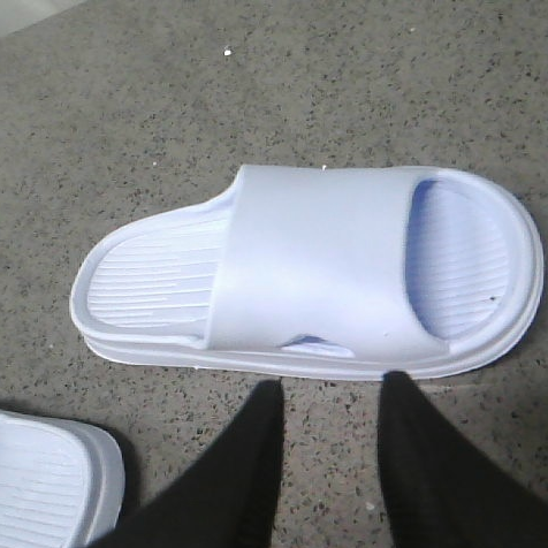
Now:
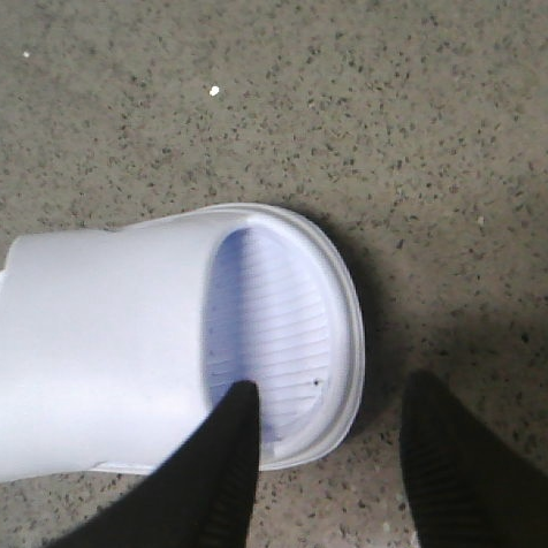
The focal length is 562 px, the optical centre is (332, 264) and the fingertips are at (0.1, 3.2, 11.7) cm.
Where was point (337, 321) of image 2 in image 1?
[523, 248]
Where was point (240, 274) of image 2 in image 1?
[420, 219]
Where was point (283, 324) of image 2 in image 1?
[459, 258]
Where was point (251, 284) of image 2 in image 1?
[430, 228]
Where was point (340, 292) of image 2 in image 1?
[525, 229]
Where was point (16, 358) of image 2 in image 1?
[248, 247]
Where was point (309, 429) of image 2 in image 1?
[483, 333]
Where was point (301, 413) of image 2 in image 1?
[473, 324]
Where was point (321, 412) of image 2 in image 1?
[496, 321]
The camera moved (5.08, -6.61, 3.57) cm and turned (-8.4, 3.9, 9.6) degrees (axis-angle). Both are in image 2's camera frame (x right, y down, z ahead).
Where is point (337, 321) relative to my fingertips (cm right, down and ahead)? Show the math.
Match in image 1: (523, 248)
Lens distortion: small
Without the rotation = (523, 248) rotated by (8.4, -3.9, -9.6) degrees = (472, 137)
Shift in y = 137 - 321 = -184 px
Pixels from centre = 137 - 264 = -127 px
Depth = (focal length * move down - pixels from centre * move ahead) / shift = (562 * (-6.61) - (-127) * 3.57) / (-184) = (-3714.82 - (-453.39)) / (-184) = -3261.43 / (-184) = 17.7 cm
Right of the camera = (x - centre x) * depth / focal length = (337 - 332) * 17.7 / 562 = 0.2 cm
Down from the camera = (y - centre y) * depth / focal length = (321 - 264) * 17.7 / 562 = 1.8 cm
Offset = (right, down, depth) - fingertips = (0.2, 1.8, 17.7) - (0.1, 3.2, 11.7) = (0.1, -1.4, 6.0) cm
Between the fingers? no
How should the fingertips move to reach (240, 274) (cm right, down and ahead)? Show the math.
Match in image 1: (420, 219)
Lens distortion: small
Without the rotation = (420, 219) rotated by (8.4, -3.9, -9.6) degrees = (367, 124)
Shift in y = 124 - 274 = -150 px
Pixels from centre = 124 - 264 = -140 px
Depth = (focal length * move down - pixels from centre * move ahead) / shift = (562 * (-6.61) - (-140) * 3.57) / (-150) = (-3714.82 - (-499.8)) / (-150) = -3215.02 / (-150) = 21.4 cm
Right of the camera = (x - centre x) * depth / focal length = (240 - 332) * 21.4 / 562 = -3.5 cm
Down from the camera = (y - centre y) * depth / focal length = (274 - 264) * 21.4 / 562 = 0.4 cm
Offset = (right, down, depth) - fingertips = (-3.5, 0.4, 21.4) - (0.1, 3.2, 11.7) = (-3.6, -2.8, 9.7) cm
Between the fingers? no
